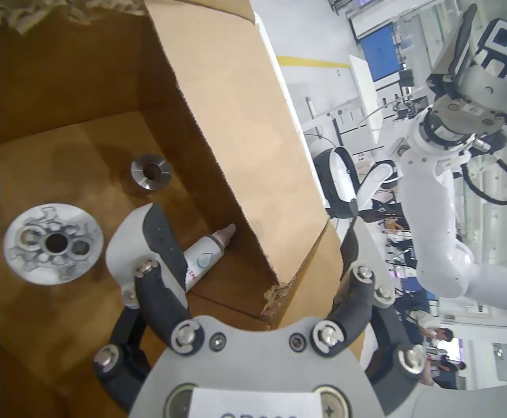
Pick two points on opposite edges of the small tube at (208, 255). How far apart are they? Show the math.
Real size ~ 3.8 cm
Edge pixels: (195, 243), (216, 263)
Size in the image = sqrt((216 - 195)**2 + (263 - 243)**2) = 29 px
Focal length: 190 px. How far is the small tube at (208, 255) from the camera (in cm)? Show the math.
Distance = focal length * real size / size in the image = 190 * 3.8 / 29 = 24.9 cm
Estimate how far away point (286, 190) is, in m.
0.19
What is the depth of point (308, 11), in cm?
263.4
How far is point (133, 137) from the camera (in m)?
0.22
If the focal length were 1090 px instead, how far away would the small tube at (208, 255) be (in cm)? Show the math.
Distance = focal length * real size / size in the image = 1090 * 3.8 / 29 = 142.8 cm
